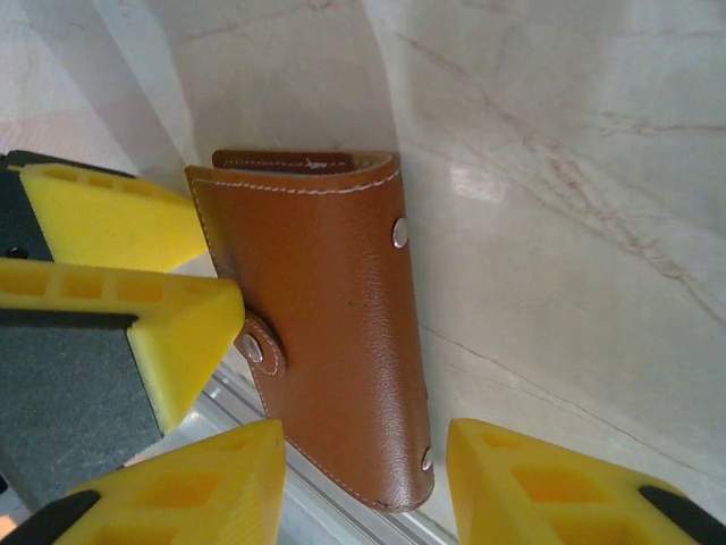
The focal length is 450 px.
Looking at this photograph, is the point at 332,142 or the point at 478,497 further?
the point at 332,142

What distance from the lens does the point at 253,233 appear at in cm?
11.6

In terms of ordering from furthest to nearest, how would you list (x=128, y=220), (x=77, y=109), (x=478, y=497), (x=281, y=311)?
1. (x=77, y=109)
2. (x=128, y=220)
3. (x=281, y=311)
4. (x=478, y=497)

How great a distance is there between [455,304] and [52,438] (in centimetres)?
9.7

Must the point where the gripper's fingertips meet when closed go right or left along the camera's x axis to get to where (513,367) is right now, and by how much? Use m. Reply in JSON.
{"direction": "right", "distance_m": 0.036}

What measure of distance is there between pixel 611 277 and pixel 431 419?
0.076 meters

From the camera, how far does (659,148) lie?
6.7 centimetres

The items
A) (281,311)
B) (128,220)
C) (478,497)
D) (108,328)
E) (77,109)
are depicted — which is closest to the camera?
(478,497)

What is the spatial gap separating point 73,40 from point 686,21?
0.205 meters

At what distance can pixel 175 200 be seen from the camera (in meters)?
0.164

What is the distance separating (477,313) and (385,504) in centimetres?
7.1

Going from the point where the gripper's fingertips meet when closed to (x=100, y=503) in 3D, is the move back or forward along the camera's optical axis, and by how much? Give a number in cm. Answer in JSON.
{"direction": "back", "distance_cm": 3.2}

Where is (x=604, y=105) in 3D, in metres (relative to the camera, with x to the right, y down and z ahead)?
(0.039, -0.027, 0.070)

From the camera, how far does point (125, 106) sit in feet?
0.567

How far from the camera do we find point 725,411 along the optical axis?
0.260ft

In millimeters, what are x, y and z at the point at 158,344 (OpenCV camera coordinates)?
(-44, 16, 98)

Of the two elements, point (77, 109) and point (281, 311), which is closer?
point (281, 311)

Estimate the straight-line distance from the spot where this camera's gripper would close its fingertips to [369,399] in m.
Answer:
0.023

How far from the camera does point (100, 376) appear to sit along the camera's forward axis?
95 millimetres

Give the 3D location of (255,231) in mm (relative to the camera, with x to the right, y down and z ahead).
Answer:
(-26, -11, 114)

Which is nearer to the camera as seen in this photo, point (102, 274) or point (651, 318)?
point (651, 318)

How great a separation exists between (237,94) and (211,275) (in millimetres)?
89

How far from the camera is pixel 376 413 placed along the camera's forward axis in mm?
118

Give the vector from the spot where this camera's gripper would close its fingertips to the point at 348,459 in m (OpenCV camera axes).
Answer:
(-0.004, 0.022, 0.044)

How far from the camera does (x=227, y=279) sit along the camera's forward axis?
0.124m

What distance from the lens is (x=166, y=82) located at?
14.7 cm

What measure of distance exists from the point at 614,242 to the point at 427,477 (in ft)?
0.296
